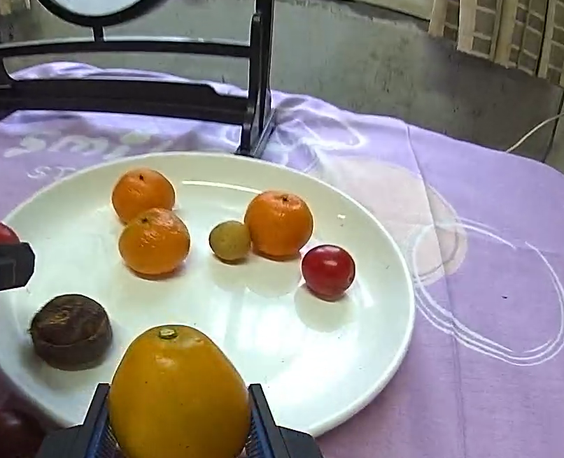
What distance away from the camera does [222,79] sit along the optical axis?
103.6 cm

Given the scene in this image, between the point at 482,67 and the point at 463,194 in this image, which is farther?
the point at 482,67

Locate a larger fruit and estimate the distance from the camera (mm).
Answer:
(179, 413), 88 mm

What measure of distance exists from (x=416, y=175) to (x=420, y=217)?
0.229 ft

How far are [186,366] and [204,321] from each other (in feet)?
0.473

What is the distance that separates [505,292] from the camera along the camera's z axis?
11.46 inches

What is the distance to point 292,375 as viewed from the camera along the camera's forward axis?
212mm

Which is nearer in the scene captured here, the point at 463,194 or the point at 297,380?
the point at 297,380

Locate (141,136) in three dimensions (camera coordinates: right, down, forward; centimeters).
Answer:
(-14.1, -9.9, 42.5)

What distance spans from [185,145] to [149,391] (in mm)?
351

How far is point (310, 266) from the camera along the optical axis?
0.843 feet

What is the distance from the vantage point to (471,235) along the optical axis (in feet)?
1.124

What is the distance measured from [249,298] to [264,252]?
0.038 m

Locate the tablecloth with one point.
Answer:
[529, 441]

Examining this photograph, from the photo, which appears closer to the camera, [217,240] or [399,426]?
[399,426]

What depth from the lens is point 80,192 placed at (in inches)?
11.51

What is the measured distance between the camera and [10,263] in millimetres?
137

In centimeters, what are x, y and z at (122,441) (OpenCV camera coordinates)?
(-3.7, 5.2, 9.0)

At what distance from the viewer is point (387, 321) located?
0.230 m
